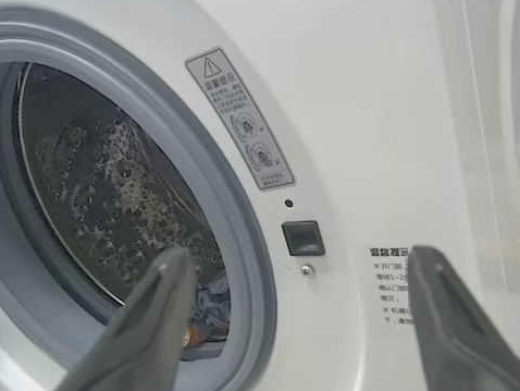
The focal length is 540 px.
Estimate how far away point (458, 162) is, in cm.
24.2
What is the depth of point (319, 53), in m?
0.243
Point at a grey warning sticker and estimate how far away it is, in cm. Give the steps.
Position in the image: (240, 121)
Edges: (202, 54), (283, 187)
Span in pixels = sqrt((283 - 202)^2 + (187 - 54)^2) = 156 px
Physical span: about 8.5 cm
Depth = focal length * physical span / span in pixels = 540 * 8.5 / 156 = 29.4 cm
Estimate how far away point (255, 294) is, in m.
0.353
